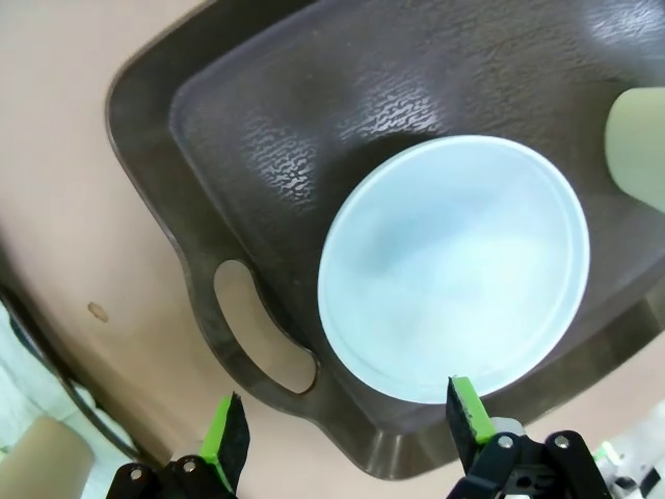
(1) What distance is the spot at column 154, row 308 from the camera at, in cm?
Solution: 18.5 cm
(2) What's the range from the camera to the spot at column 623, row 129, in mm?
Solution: 159 mm
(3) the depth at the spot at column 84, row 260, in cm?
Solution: 17.0 cm
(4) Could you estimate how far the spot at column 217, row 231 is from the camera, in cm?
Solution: 17.3 cm
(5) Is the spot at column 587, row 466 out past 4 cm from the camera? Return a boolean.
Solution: True
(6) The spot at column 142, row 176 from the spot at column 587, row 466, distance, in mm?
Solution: 196 mm
